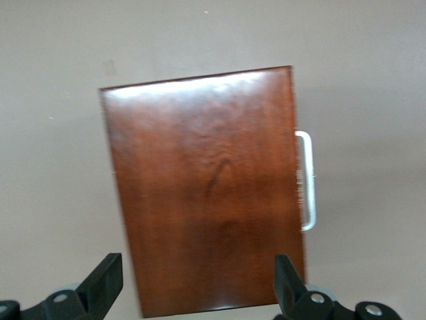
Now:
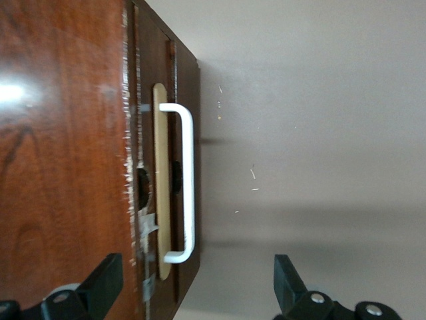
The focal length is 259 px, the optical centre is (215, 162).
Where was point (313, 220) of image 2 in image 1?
[351, 192]
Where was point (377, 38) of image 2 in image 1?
[384, 68]
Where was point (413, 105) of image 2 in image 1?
[407, 110]
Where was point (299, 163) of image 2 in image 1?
[340, 155]
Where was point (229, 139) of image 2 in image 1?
hidden
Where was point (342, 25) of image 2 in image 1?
[362, 61]
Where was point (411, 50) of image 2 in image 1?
[404, 75]
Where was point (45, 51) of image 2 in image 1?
[239, 110]
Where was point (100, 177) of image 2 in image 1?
[281, 184]
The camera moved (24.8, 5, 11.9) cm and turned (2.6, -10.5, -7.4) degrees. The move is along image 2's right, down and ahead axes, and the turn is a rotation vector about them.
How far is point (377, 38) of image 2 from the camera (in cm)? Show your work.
In image 1: (384, 68)
Lens distortion: small
Corrected for the turn = (384, 68) rotated by (-2.6, 10.5, 7.4) degrees = (471, 96)
Shift in x = 471 − 377 = 94 px
Pixels from centre = 471 − 215 = 256 px
Depth = (focal length × move right − pixels from centre × move ahead) / shift = (259 × 24.8 − 256 × 11.9) / 94 = (6423.2 − 3046.4) / 94 = 3376.8 / 94 = 35.9 cm
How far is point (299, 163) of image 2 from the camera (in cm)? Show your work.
In image 1: (340, 155)
Lens distortion: small
Corrected for the turn = (340, 155) rotated by (-2.6, 10.5, 7.4) degrees = (404, 188)
Shift in x = 404 − 299 = 105 px
Pixels from centre = 404 − 215 = 189 px
Depth = (focal length × move right − pixels from centre × move ahead) / shift = (259 × 24.8 − 189 × 11.9) / 105 = (6423.2 − 2249.1) / 105 = 4174.1 / 105 = 39.8 cm
